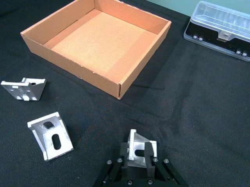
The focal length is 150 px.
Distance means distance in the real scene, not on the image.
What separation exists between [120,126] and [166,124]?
0.229 ft

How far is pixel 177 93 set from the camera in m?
0.267

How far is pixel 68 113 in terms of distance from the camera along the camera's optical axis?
22.9 centimetres

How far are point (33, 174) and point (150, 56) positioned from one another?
0.842 feet

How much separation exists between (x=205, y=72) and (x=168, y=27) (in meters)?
0.120

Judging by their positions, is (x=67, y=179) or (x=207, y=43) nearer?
(x=67, y=179)

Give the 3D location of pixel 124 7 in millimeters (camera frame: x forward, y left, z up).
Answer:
(344, 0, 196)

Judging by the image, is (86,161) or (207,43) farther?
(207,43)

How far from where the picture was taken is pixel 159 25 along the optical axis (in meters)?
0.334

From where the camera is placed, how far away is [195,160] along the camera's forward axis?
20.6 centimetres

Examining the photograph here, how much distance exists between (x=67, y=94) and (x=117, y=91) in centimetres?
8.2

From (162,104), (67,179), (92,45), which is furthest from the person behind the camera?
(92,45)

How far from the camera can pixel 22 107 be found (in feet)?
0.743

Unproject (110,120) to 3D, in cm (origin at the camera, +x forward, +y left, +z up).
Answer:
(22.8, 2.1, -4.0)

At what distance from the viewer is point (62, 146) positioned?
0.197m

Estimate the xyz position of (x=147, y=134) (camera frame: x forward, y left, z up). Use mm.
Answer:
(221, -33, -58)

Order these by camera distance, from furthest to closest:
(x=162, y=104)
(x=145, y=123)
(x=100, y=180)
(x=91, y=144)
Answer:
(x=162, y=104), (x=145, y=123), (x=91, y=144), (x=100, y=180)

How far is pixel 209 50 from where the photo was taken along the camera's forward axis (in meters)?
0.338

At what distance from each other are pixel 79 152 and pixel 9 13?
14.28 inches

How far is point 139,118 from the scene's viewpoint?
0.768 ft

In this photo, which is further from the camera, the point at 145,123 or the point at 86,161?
the point at 145,123

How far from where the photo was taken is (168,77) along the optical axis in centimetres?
28.4

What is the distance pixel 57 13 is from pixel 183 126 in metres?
0.311
